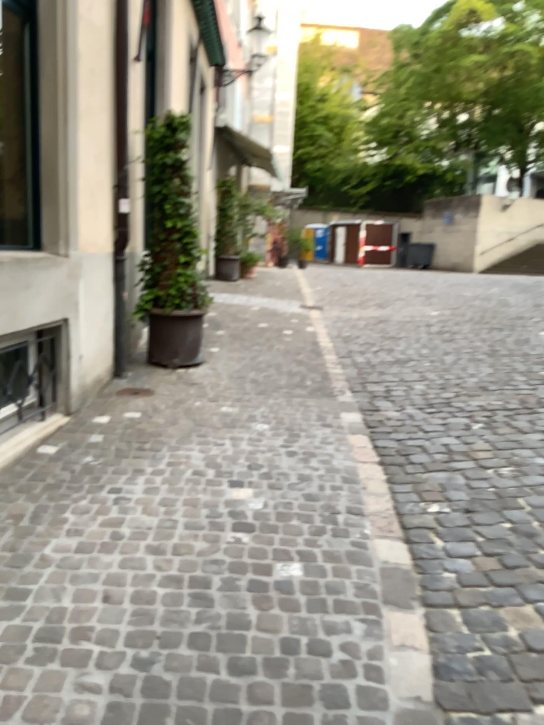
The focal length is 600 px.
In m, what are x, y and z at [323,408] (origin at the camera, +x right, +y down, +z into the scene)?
(0.37, 0.35, 4.45)

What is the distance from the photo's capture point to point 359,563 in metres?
2.49

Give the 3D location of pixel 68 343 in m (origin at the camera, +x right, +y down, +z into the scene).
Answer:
(-1.32, -0.11, 3.85)

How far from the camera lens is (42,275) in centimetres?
334

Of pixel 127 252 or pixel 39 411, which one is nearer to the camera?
pixel 39 411

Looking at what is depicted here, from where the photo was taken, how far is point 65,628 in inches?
78.5

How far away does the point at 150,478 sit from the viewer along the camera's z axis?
310 cm

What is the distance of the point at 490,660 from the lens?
6.49 feet

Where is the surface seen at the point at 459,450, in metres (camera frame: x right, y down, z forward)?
(1.16, 0.56, 3.73)

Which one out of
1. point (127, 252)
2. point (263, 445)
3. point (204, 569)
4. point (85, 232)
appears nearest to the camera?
point (204, 569)

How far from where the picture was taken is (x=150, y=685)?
1.79 m

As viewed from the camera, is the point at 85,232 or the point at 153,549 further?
the point at 85,232

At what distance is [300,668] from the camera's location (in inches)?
74.6

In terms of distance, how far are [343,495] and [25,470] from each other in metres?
1.66

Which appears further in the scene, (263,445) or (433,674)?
(263,445)

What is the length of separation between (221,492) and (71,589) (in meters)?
0.95

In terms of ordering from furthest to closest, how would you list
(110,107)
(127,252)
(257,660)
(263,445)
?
1. (127,252)
2. (110,107)
3. (263,445)
4. (257,660)

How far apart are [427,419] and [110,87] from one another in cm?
332

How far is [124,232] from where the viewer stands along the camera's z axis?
15.7ft

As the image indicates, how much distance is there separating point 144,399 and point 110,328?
605mm

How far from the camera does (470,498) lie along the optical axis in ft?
10.2

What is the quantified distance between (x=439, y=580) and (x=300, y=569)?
56 cm

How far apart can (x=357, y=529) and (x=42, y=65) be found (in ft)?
10.4
